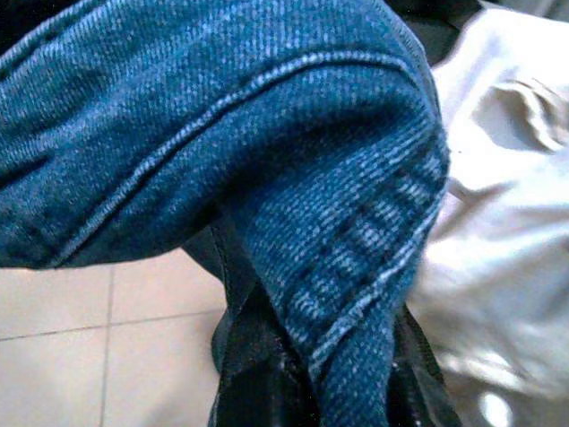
Operator: I wonder if pixel column 146, row 332 is further away from the camera than pixel column 125, row 399.
A) No B) Yes
Robot: B
Operator: I wonder if pixel column 495, row 175 is further away from the camera than pixel column 91, row 84.
A) No B) Yes
Robot: B
Operator: What's the distance to pixel column 437, row 207 from the camera position?
A) 6.3 cm B) 10.4 cm C) 2.3 cm D) 3.8 cm
Robot: A
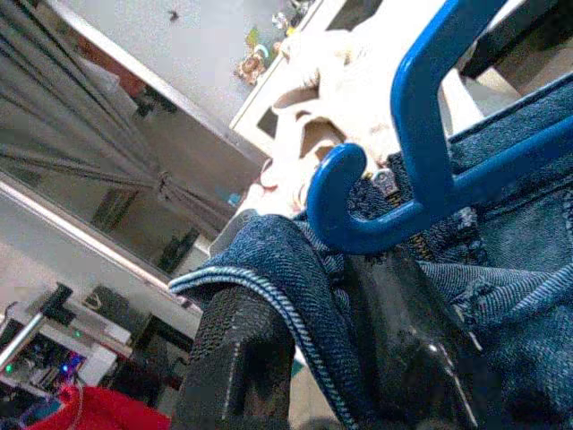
Operator: I wonder if pixel column 370, row 228 is further away from the camera than pixel column 500, row 245.
A) Yes B) No
Robot: B
Operator: I wonder if pixel column 542, row 265 is further away from the camera than pixel column 356, row 340.
A) Yes B) No
Robot: A
Operator: What's the distance to pixel column 282, row 344 from the camera position?
A) 6.3 cm B) 12.4 cm
Robot: A
